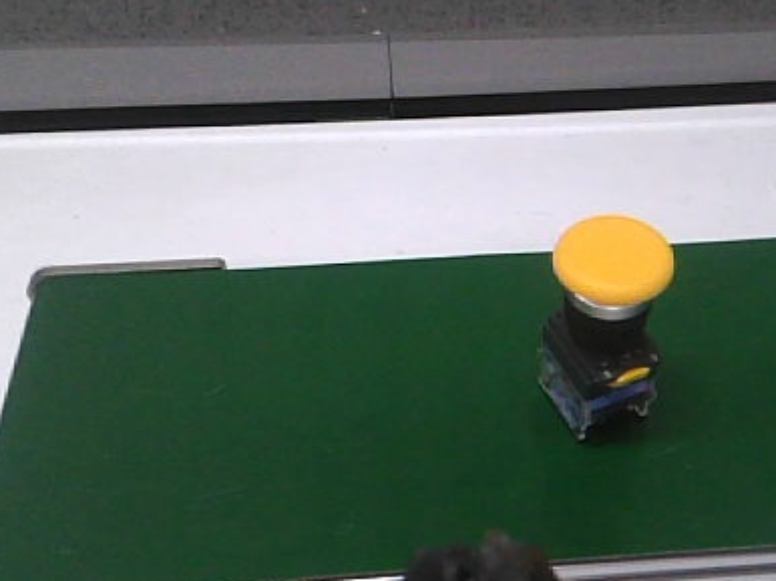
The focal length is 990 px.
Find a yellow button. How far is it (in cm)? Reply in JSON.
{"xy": [614, 260], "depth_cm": 31.5}
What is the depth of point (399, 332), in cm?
39.7
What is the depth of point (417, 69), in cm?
59.3
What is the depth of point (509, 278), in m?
0.419
